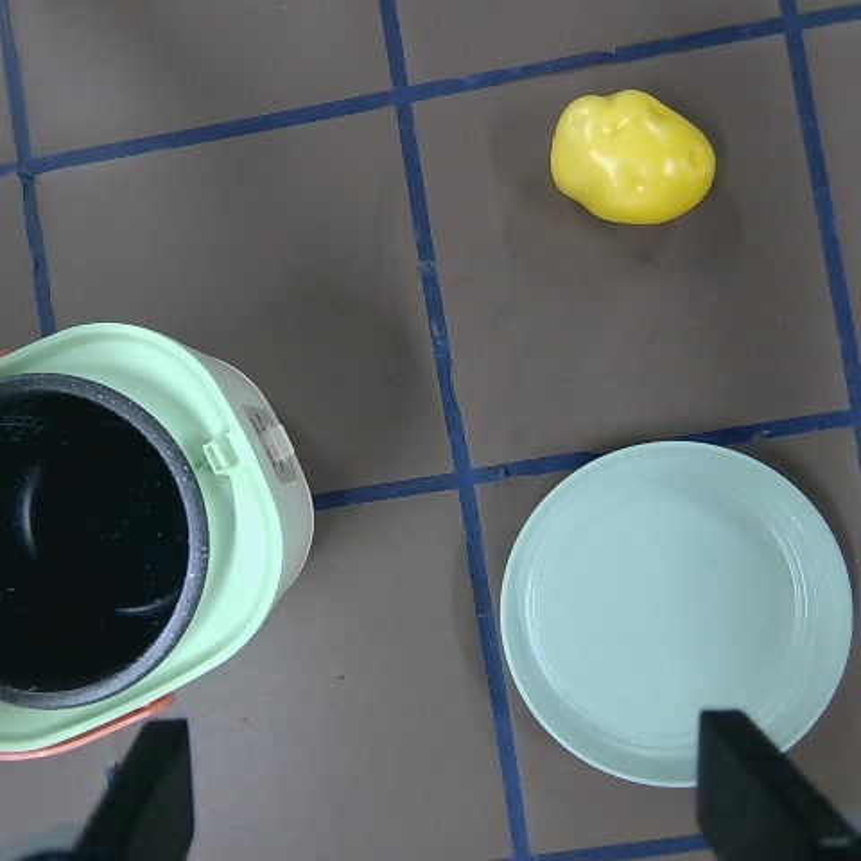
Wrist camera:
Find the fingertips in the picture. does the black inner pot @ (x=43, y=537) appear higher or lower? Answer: higher
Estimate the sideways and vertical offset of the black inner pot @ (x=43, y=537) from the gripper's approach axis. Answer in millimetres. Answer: left: 197 mm / down: 28 mm
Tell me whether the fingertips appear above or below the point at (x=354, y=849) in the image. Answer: above
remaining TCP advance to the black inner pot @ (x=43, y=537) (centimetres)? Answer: 29.6 cm
